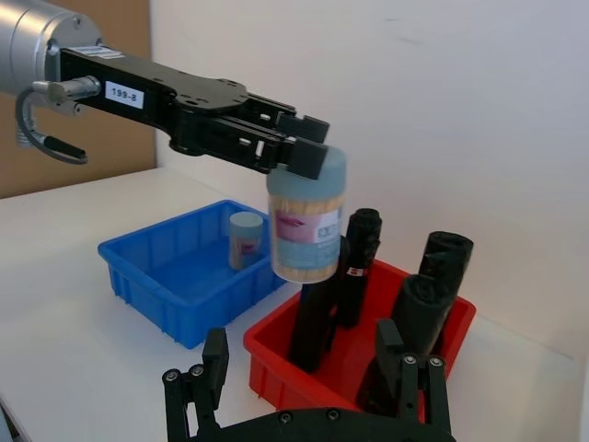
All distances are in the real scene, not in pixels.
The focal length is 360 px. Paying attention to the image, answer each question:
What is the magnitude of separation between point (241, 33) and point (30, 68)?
21.18 inches

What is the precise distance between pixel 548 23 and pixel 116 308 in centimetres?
60.7

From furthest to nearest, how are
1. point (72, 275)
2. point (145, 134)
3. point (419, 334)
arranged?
point (145, 134)
point (72, 275)
point (419, 334)

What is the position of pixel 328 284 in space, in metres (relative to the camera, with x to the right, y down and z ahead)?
(0.033, 0.060, 0.347)

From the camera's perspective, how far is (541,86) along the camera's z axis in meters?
0.41

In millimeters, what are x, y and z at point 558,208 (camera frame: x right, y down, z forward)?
(324, -16, 439)

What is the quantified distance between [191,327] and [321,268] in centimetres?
22.5

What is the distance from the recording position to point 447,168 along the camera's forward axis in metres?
0.51

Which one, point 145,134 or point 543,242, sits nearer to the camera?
point 543,242

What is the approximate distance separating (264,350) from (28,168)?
0.66 meters

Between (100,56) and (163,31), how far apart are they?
0.68 meters

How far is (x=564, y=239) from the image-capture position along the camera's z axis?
445mm

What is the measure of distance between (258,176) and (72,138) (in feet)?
1.31

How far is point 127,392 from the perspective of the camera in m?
0.36

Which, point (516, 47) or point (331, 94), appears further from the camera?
point (331, 94)

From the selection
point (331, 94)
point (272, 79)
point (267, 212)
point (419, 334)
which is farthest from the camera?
point (267, 212)

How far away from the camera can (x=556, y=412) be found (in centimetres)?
39.6

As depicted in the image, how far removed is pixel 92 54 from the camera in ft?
0.65

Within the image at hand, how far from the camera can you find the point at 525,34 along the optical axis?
0.41 metres

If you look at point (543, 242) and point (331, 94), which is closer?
point (543, 242)

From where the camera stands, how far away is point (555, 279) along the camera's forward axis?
46.4 centimetres

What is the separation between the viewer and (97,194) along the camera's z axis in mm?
731

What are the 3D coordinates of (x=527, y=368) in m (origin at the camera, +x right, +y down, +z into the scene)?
(0.294, 0.185, 0.450)
